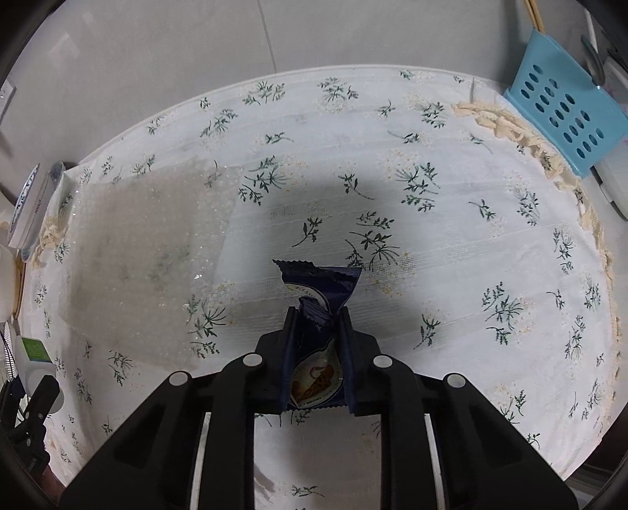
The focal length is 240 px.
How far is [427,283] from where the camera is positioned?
0.15m

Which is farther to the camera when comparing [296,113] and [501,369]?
[296,113]

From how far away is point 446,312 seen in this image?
141mm

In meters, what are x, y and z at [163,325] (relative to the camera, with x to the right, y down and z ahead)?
(-0.121, 0.054, 0.153)

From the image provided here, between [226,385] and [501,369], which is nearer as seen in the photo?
[226,385]

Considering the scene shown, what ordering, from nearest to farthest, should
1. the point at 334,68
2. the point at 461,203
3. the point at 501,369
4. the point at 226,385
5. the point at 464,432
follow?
the point at 464,432, the point at 226,385, the point at 501,369, the point at 461,203, the point at 334,68

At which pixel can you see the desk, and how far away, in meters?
(451, 243), 0.155 meters

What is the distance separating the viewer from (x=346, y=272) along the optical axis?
0.370ft

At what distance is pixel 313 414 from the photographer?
12.9cm

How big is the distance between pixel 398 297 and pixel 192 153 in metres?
0.22

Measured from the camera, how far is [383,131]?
0.621 feet

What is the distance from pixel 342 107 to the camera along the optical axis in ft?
0.66

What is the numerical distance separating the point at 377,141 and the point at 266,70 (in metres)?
0.17

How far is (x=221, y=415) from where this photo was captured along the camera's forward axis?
0.05m

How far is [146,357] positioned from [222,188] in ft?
0.51

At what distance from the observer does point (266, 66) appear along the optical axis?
0.22 metres

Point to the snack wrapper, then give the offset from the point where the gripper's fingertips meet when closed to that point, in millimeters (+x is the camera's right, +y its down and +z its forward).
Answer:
(320, 314), offset (-1, -10, -21)

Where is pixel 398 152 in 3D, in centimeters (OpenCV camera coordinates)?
(6.5, -8.6, 18.1)

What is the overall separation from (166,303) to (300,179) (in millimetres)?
143
